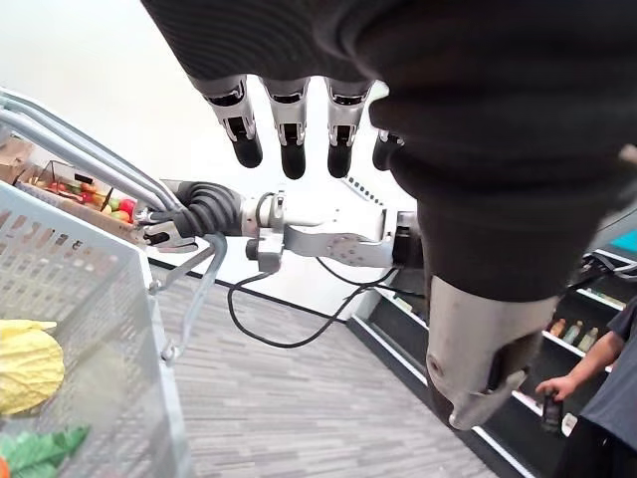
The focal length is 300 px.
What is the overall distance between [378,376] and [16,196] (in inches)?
86.97

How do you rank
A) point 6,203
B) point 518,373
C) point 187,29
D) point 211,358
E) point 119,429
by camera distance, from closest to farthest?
1. point 187,29
2. point 518,373
3. point 119,429
4. point 6,203
5. point 211,358

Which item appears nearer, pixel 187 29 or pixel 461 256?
pixel 187 29

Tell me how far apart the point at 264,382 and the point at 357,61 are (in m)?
1.554

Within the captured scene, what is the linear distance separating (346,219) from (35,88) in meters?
1.648

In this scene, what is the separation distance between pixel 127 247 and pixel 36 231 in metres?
0.078

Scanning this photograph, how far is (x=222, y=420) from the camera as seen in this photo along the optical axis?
3.678 feet

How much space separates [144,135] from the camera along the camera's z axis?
4.873 feet

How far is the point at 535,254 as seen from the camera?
0.289 feet

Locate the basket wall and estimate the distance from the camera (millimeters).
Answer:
(70, 299), 334 millimeters

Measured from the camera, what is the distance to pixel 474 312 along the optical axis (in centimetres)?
11.3

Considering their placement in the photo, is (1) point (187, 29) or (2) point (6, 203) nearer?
(1) point (187, 29)

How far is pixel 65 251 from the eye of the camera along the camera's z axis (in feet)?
1.040

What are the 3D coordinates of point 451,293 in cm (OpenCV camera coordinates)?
(4.6, 1.7, 11.2)

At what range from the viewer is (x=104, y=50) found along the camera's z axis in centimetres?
128.3

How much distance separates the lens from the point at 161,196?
0.958 ft

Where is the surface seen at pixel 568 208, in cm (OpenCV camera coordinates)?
(5.7, -0.9, 7.1)

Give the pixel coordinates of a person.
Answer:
[596, 398]

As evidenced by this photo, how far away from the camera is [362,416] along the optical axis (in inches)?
63.87
